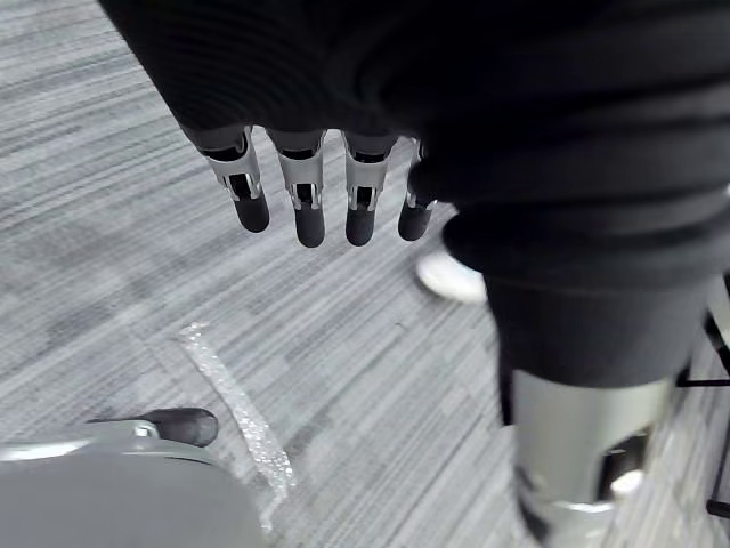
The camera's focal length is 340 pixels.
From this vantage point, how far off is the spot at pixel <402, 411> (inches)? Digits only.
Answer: 28.4
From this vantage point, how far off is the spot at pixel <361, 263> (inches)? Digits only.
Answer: 29.4
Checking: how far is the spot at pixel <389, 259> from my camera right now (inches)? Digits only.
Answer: 31.3
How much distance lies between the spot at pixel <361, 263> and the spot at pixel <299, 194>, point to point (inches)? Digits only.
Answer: 23.2
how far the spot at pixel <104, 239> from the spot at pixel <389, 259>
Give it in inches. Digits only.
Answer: 20.6
